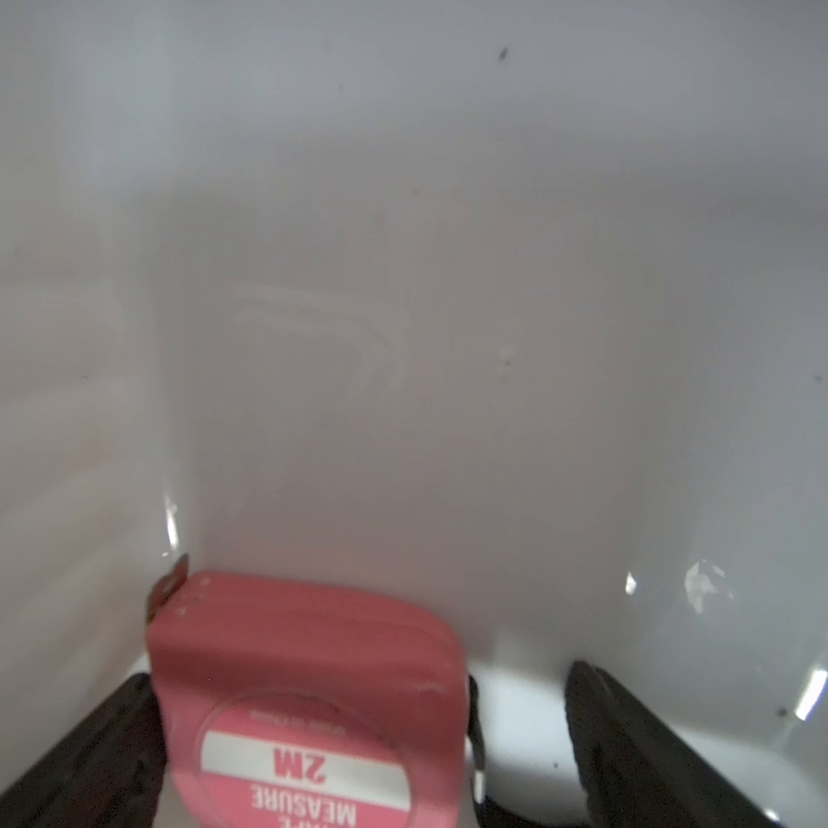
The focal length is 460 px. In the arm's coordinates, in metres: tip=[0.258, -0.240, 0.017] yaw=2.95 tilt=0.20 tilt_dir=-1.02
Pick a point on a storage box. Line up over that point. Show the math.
Storage box: pixel (359, 214)
Spot straight below the gripper: (369, 695)
Gap right in the picture: about -0.001 m
Gap up in the picture: about 0.085 m
Picture right, in the arm's axes = (cos(yaw), sin(yaw)) = (cos(2.95), sin(2.95)) = (-0.982, 0.190)
Picture up, in the arm's axes = (-sin(yaw), cos(yaw)) = (-0.190, -0.982)
Move = gap right * picture right + gap up * picture up = -0.001 * (-0.982, 0.190) + 0.085 * (-0.190, -0.982) = (-0.015, -0.084) m
Target = tip + move = (0.258, -0.240) + (-0.015, -0.084) = (0.243, -0.324) m
Length of the move = sqrt((-0.015)^2 + (-0.084)^2) = 0.085 m
Lined up before the move (within 0.02 m)? 0.085 >= 0.02, so no
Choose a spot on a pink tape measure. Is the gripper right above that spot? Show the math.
Pink tape measure: pixel (310, 666)
Spot straight below the gripper: (369, 695)
Gap right in the picture: about -0.009 m
Gap up in the picture: about 0.018 m
Picture right, in the arm's axes = (cos(yaw), sin(yaw)) = (cos(2.95), sin(2.95)) = (-0.982, 0.190)
Picture up, in the arm's axes = (-sin(yaw), cos(yaw)) = (-0.190, -0.982)
Move = gap right * picture right + gap up * picture up = -0.009 * (-0.982, 0.190) + 0.018 * (-0.190, -0.982) = (0.005, -0.019) m
Target = tip + move = (0.258, -0.240) + (0.005, -0.019) = (0.263, -0.259) m
Length of the move = sqrt(0.005^2 + (-0.019)^2) = 0.01965 m
Lined up (within 0.02 m)? 0.01965 < 0.02, so yes
